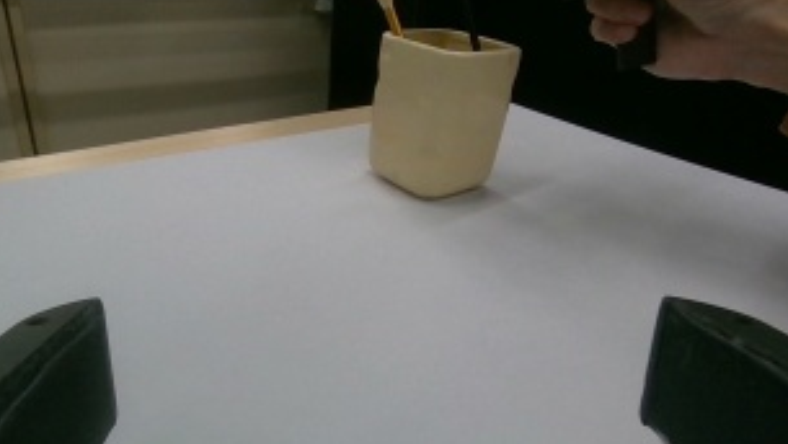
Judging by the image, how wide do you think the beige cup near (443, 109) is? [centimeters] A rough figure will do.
10
